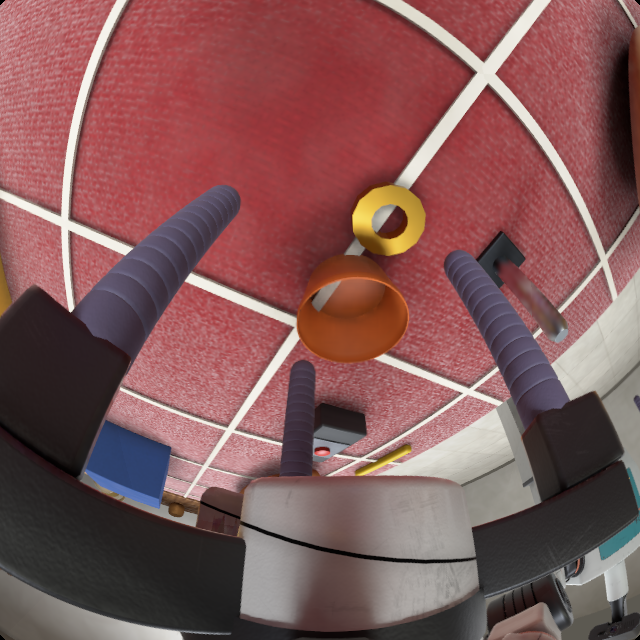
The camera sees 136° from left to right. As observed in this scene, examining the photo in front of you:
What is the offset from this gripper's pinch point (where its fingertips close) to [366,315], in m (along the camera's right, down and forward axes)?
(0.035, 0.016, 0.093)

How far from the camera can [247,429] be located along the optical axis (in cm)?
38.4

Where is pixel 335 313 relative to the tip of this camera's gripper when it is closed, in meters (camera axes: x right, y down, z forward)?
(0.008, 0.014, 0.095)

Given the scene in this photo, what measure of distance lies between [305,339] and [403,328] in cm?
7.2

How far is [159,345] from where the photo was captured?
26.3cm

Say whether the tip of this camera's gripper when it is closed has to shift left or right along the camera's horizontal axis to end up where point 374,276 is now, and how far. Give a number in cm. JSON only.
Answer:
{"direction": "right", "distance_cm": 2.8}

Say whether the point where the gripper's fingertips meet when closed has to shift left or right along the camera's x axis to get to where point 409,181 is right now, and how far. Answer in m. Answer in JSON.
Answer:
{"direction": "right", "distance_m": 0.054}

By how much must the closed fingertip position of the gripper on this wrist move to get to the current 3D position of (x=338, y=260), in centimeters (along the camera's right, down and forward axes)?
(0.7, -2.2, 4.8)

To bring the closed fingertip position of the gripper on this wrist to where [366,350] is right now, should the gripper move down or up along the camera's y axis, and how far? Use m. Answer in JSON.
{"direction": "down", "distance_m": 0.044}

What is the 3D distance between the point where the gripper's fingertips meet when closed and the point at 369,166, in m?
0.087

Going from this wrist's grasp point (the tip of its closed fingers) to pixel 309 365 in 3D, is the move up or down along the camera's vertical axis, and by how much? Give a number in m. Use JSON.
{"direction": "down", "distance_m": 0.049}

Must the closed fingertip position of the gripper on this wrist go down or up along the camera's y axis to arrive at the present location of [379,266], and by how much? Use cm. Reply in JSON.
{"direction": "up", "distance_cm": 2.1}

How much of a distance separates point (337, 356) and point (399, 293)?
7.4cm

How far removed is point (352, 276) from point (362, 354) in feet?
0.252

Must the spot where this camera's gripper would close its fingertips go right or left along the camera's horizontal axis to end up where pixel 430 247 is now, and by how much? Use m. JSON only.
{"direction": "right", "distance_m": 0.081}

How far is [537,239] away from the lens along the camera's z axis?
18.2 centimetres

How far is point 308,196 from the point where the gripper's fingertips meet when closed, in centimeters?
7.2

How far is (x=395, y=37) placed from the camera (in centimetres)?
9.5

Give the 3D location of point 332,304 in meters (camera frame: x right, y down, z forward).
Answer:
(0.011, -0.013, 0.228)

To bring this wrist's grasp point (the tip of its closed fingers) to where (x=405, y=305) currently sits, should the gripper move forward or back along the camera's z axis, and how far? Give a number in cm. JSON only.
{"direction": "forward", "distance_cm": 3.5}
